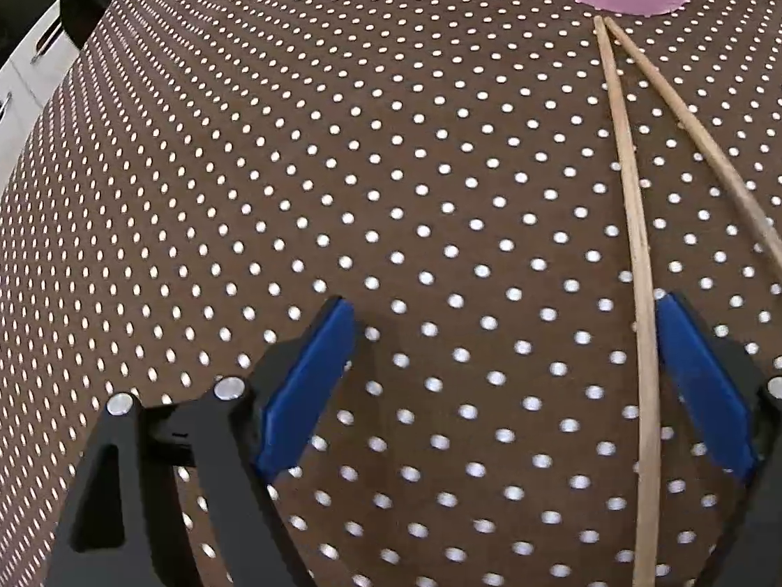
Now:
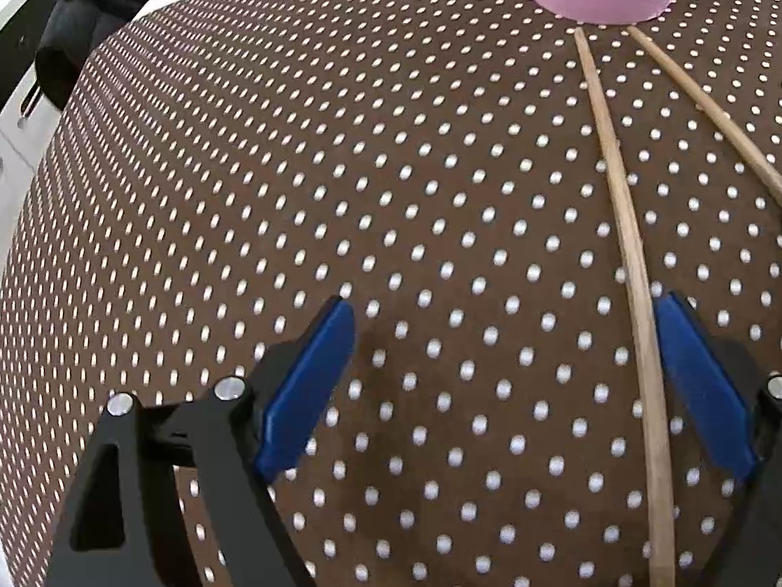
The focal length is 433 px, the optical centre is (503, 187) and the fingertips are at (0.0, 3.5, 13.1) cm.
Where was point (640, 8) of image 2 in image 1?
[656, 3]
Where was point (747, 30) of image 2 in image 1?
[755, 35]
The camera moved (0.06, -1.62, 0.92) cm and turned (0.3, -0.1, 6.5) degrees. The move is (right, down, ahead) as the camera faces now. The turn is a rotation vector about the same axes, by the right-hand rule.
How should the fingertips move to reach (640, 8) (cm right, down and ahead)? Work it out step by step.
Same point in image 1: (656, 3)
Lens distortion: too large to triangulate
Depth ~ 19.7 cm
Right of the camera ~ 6.9 cm
Down from the camera ~ -9.0 cm
Offset = (right, down, depth) - fingertips = (6.9, -9.0, 19.7) - (0.0, 3.5, 13.1) = (6.9, -12.5, 6.6) cm
Between the fingers? no
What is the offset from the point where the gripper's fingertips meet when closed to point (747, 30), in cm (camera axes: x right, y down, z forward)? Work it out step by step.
Same point in image 1: (755, 35)
Lens distortion: too large to triangulate
Depth ~ 19.8 cm
Right of the camera ~ 13.4 cm
Down from the camera ~ -8.6 cm
Offset = (right, down, depth) - fingertips = (13.4, -8.6, 19.8) - (0.0, 3.5, 13.1) = (13.4, -12.1, 6.7) cm
Between the fingers? no
